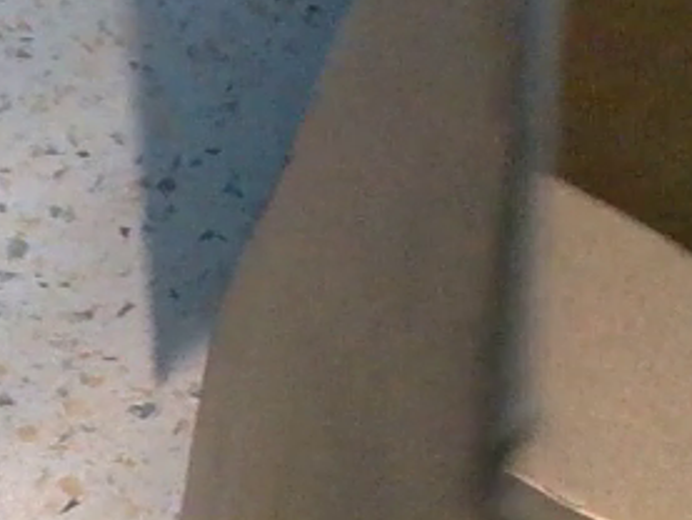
(1) depth check: the surface at <61, 351> beyond the surface at <583, 433>? Reply YES or NO.
Solution: NO
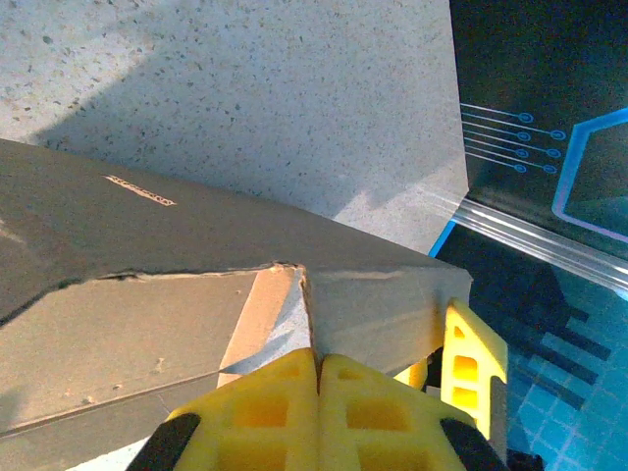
(2) depth check: the surface at <573, 55> beyond the surface at <554, 298>? Reply YES or NO.
Solution: NO
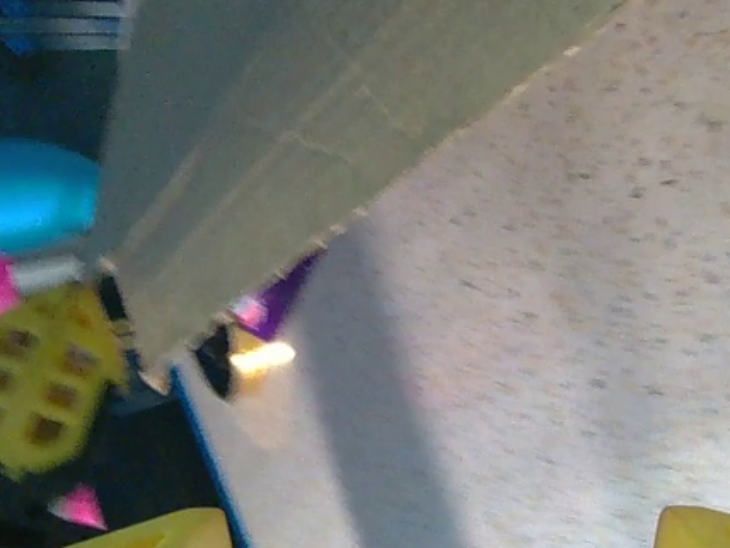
(3) depth check: the surface at <490, 366> beyond the surface at <58, 349>? Reply YES or NO.
Solution: YES
